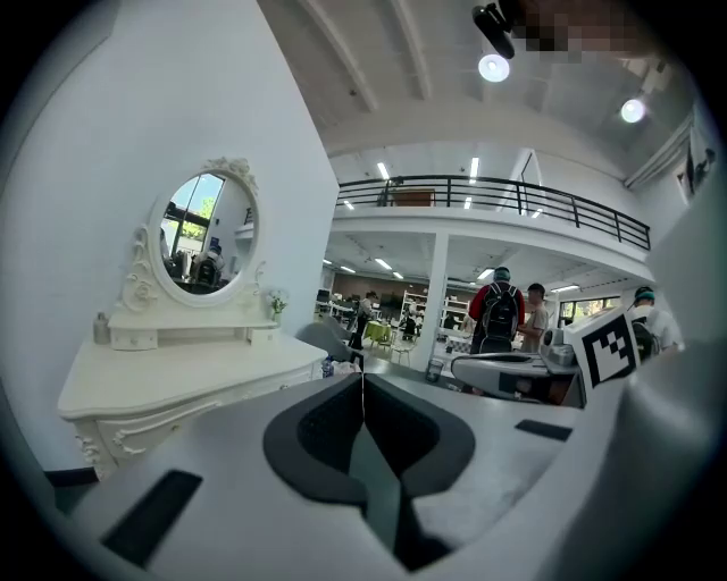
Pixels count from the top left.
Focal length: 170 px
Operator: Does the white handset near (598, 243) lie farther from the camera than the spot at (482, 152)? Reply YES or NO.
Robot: not in this picture
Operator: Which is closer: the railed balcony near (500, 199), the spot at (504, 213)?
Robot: the spot at (504, 213)
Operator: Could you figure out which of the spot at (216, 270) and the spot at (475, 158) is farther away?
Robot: the spot at (475, 158)
